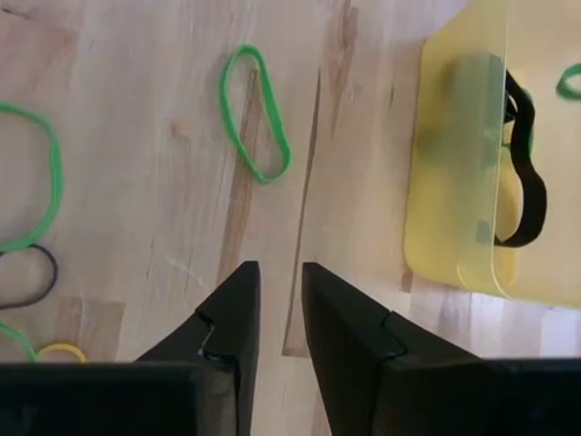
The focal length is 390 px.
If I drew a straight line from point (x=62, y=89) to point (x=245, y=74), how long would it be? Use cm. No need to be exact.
9
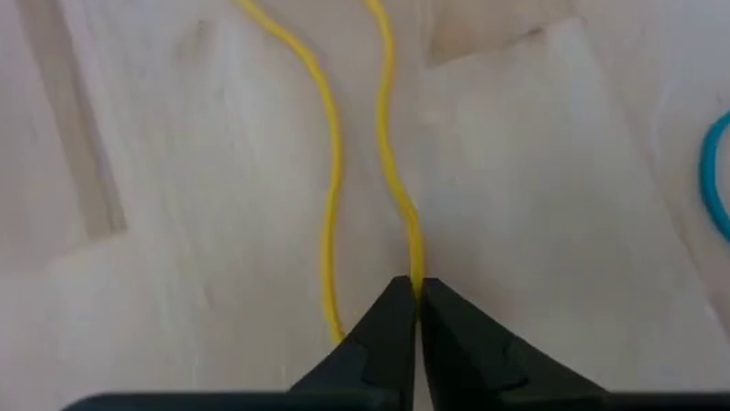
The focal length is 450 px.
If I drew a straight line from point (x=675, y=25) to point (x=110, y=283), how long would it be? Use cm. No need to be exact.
15
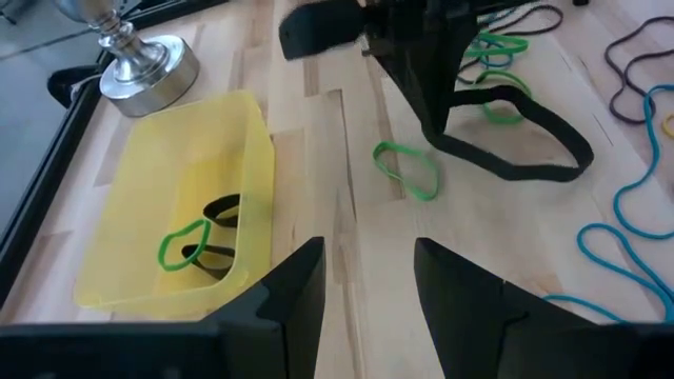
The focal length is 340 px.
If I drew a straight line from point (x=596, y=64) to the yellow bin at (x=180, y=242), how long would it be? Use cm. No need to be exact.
42
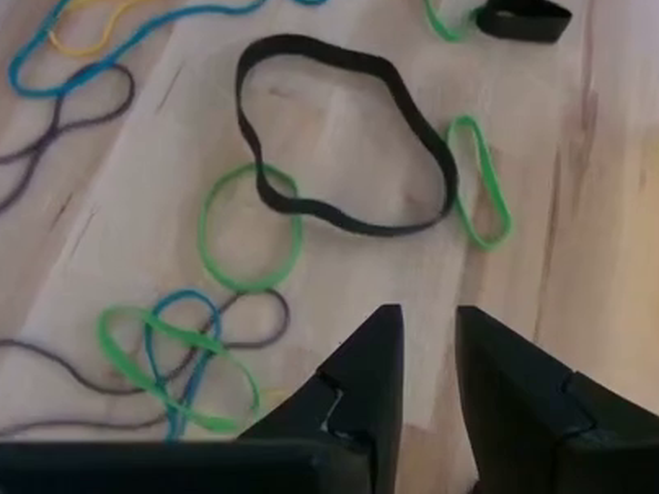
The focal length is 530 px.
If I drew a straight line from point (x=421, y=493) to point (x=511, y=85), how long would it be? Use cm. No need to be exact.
23
